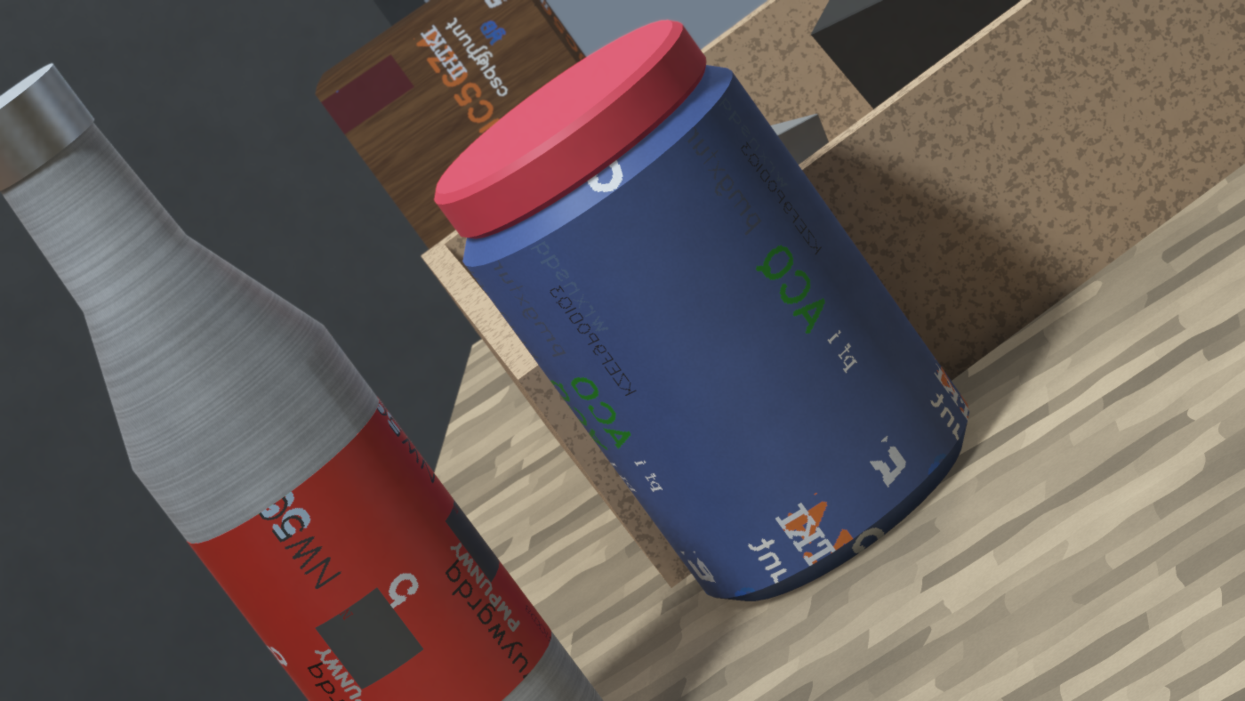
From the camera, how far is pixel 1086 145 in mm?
1188

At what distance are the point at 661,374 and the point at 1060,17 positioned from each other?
17.5cm

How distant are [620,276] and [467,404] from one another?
18.75 inches

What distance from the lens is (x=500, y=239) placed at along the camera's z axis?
3.600 feet

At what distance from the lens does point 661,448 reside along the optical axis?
110.5 centimetres

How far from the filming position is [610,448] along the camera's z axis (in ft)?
3.676

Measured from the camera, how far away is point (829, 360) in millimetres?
1098

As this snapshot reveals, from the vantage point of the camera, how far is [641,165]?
42.53 inches

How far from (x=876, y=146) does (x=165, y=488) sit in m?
0.249

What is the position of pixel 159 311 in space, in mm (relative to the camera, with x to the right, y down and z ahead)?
(-113, -9, 1029)

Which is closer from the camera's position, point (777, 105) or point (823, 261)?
point (823, 261)

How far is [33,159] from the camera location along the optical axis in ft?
3.356

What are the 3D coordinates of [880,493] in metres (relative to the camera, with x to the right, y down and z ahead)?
(0.068, 0.038, 1.103)

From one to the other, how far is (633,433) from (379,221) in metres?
2.306

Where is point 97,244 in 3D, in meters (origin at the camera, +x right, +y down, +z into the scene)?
(-0.129, -0.026, 1.028)

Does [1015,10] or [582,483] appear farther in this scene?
[582,483]

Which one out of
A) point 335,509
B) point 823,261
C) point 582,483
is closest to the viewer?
point 335,509

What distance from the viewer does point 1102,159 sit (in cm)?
119.0

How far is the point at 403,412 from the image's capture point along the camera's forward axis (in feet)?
11.316

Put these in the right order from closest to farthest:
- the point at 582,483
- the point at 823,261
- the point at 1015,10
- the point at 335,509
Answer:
the point at 335,509, the point at 823,261, the point at 1015,10, the point at 582,483

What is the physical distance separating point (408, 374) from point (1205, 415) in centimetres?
242.8

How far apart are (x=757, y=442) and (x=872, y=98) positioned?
0.765 ft

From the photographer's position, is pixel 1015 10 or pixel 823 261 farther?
pixel 1015 10
